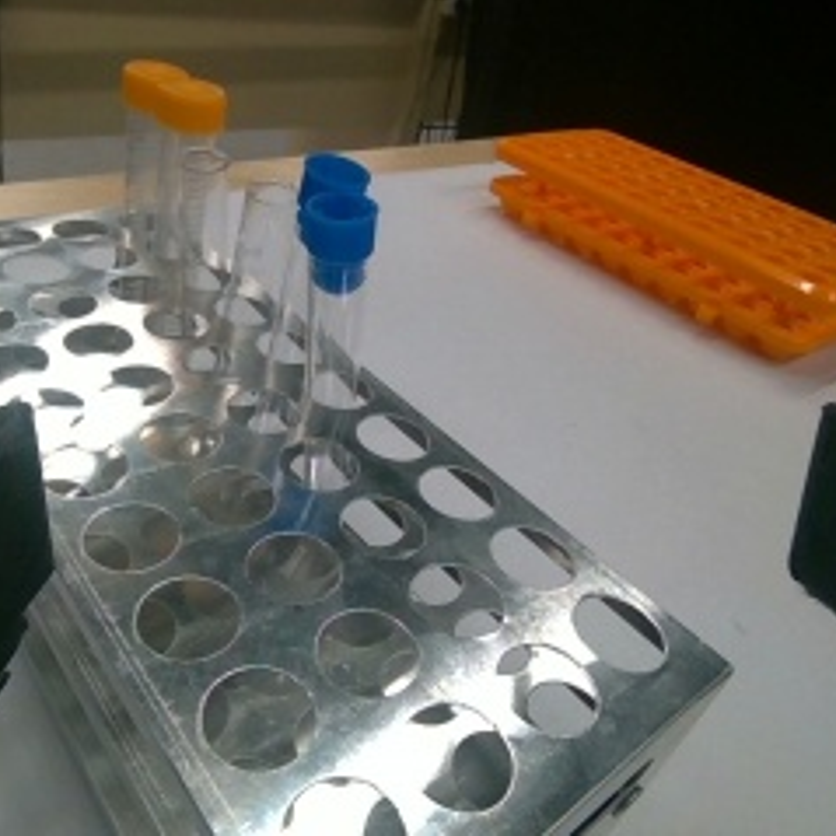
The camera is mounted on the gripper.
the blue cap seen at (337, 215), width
About 15 mm across.
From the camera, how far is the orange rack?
Somewhere near 395 mm.
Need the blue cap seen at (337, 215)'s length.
My estimate is 22 mm.
